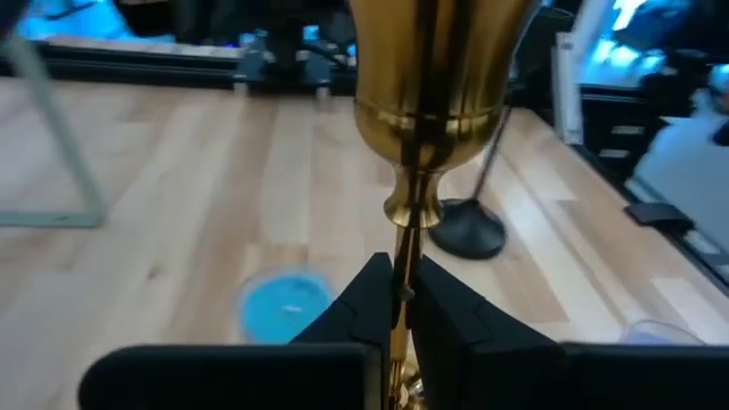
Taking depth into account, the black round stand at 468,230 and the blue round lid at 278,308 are seven inches apart.
